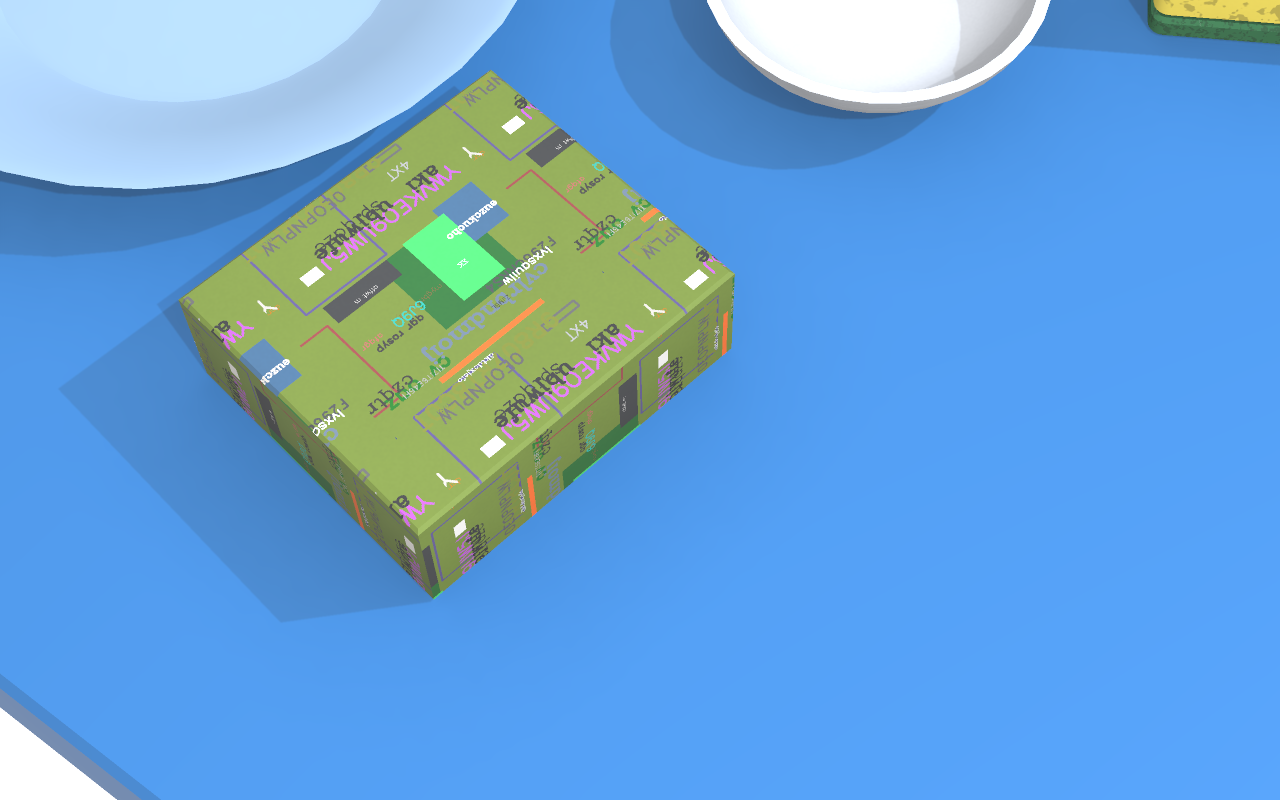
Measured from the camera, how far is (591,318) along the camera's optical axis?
0.406m

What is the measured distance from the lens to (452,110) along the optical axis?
433 mm

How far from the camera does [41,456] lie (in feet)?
1.400

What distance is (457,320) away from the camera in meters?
0.406

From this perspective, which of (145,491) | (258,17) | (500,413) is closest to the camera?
(500,413)

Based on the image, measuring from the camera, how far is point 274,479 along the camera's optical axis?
0.423 m

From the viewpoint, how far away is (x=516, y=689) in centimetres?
39.9

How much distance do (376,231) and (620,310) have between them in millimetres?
54

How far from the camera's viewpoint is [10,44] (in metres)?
0.476

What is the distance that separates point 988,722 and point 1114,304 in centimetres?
10.2

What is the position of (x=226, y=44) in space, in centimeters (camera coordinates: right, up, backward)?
(-9.7, 8.3, -47.7)

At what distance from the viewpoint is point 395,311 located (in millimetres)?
407

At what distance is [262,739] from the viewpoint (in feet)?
1.293

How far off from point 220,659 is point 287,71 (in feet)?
0.478

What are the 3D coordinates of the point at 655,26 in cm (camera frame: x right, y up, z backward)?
(0.4, 8.9, -48.3)

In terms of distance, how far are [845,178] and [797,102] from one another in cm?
2.4

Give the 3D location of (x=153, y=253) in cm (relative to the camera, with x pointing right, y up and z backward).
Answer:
(-10.8, 3.3, -45.2)

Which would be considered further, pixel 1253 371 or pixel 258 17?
pixel 258 17

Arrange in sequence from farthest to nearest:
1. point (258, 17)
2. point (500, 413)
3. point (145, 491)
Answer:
point (258, 17) > point (145, 491) > point (500, 413)

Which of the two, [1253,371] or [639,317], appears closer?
[639,317]

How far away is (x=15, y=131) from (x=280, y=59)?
0.063 meters

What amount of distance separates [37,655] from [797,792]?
0.501ft
